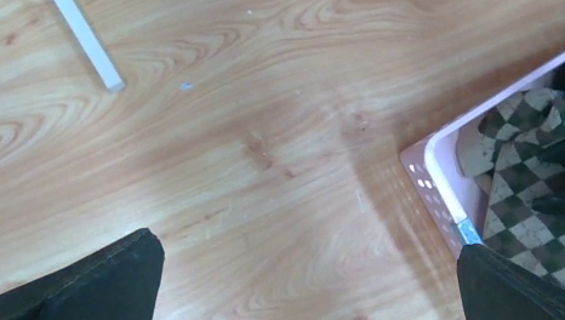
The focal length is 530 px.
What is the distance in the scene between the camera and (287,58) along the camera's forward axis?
0.45m

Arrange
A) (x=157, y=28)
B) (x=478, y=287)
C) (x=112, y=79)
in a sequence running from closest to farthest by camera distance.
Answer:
(x=478, y=287)
(x=112, y=79)
(x=157, y=28)

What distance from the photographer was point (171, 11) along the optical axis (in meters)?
0.44

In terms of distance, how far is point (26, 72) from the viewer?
416mm

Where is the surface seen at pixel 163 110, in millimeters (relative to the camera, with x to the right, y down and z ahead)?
(-96, -39, 430)

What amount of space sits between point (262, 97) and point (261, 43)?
0.05 meters

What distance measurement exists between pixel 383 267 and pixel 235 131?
17.3 cm

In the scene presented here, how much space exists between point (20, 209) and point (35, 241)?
28 millimetres

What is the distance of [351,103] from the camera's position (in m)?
0.46

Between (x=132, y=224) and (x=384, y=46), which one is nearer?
(x=132, y=224)

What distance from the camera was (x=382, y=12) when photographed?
0.46 metres

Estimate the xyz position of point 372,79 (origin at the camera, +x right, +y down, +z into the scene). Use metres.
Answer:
(0.079, -0.070, 0.459)

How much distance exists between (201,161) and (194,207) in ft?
0.12

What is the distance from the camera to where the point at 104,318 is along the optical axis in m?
0.11

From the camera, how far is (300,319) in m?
0.44

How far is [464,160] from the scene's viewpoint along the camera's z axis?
458mm

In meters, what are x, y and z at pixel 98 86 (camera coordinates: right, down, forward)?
(-0.145, -0.058, 0.424)

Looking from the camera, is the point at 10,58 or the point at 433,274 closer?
the point at 10,58

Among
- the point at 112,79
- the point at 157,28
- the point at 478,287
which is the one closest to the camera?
the point at 478,287

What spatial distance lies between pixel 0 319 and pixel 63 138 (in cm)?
35.7

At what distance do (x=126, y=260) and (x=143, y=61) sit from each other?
33.0cm

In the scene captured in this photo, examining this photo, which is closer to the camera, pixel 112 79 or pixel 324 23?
pixel 112 79

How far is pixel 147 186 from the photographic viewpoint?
42.5cm
